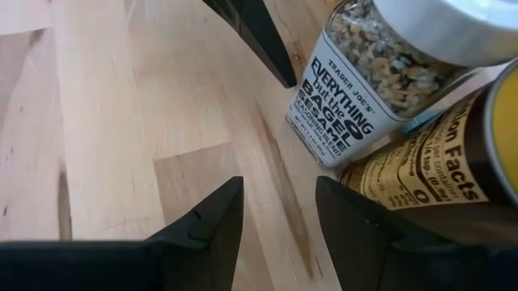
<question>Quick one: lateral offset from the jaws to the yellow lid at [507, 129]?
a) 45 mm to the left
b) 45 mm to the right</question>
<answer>b)</answer>
